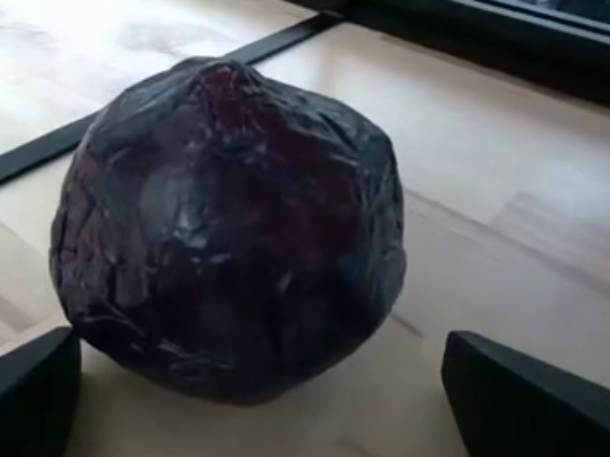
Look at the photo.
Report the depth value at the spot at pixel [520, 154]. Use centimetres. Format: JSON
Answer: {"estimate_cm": 17.5}
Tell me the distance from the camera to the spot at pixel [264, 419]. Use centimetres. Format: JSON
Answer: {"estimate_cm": 10.0}
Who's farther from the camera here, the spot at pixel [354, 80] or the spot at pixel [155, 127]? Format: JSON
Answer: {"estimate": "spot at pixel [354, 80]"}
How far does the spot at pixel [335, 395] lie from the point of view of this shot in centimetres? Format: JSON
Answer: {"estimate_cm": 10.6}
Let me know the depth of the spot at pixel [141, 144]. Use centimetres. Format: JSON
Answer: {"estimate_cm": 8.0}
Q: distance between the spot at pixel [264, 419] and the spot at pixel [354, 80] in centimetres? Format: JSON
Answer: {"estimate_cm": 13.7}
